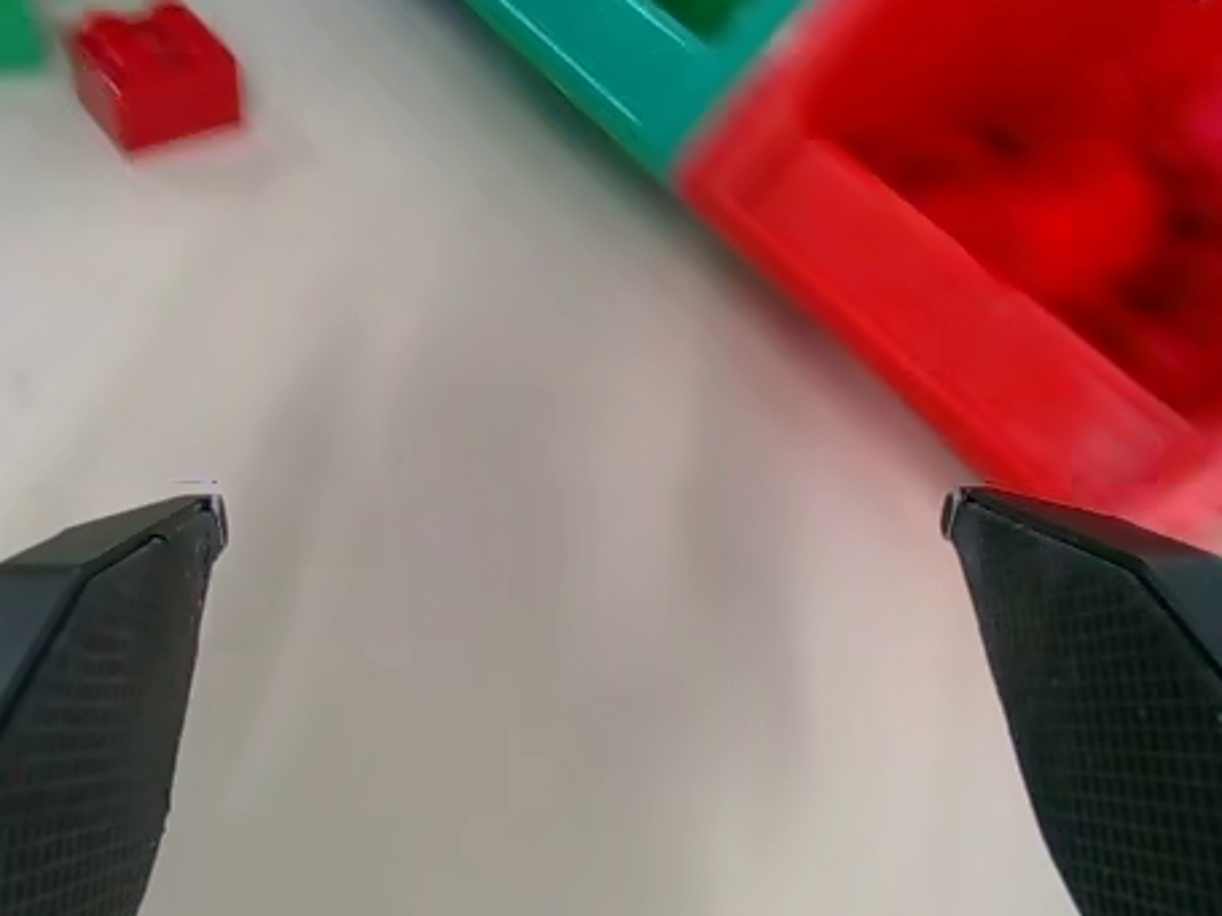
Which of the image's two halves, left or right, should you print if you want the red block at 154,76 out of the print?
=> right
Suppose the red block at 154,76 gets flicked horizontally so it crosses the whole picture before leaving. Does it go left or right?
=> right
